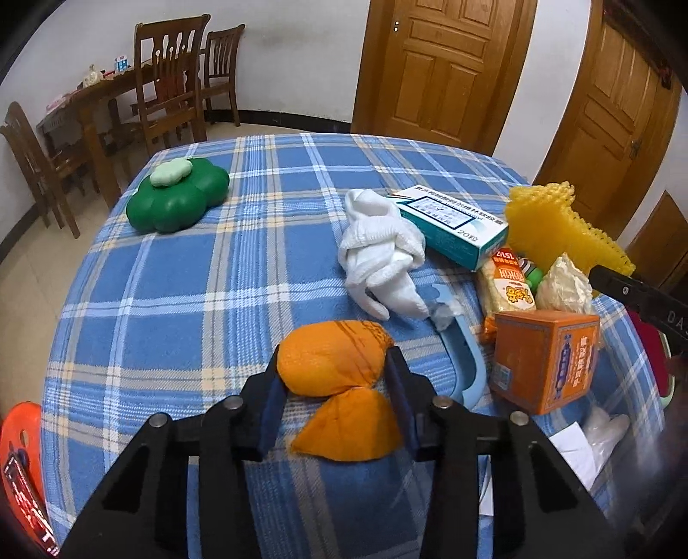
1. Is pixel 398,223 farther from the camera than pixel 443,107, or is it the other way around?
A: pixel 443,107 B: pixel 398,223
A
2. please estimate depth for pixel 327,415
A: 3 inches B: 1 inch C: 2 inches D: 4 inches
D
3. What's the camera depth reading for pixel 185,237?
A: 14 inches B: 5 inches C: 10 inches D: 7 inches
D
4. What's the camera's distance to pixel 414,477?
A: 2 inches B: 6 inches C: 4 inches D: 10 inches
C
